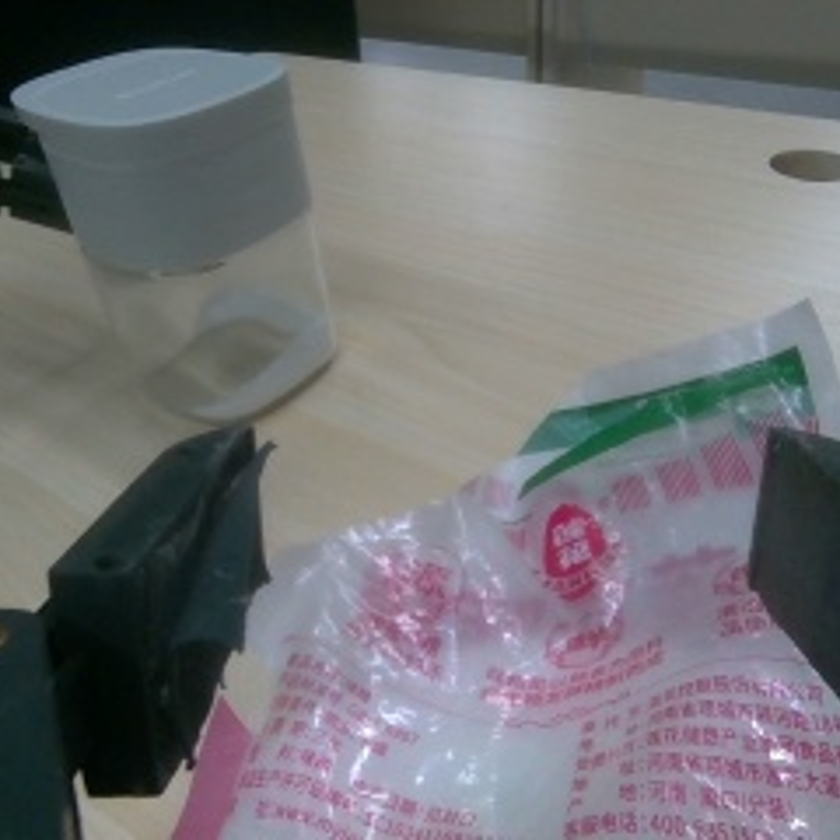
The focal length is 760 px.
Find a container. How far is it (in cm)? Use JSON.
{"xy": [194, 211], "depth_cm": 24.8}
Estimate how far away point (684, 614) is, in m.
0.171
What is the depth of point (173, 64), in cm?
27.0
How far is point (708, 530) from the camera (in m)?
0.178
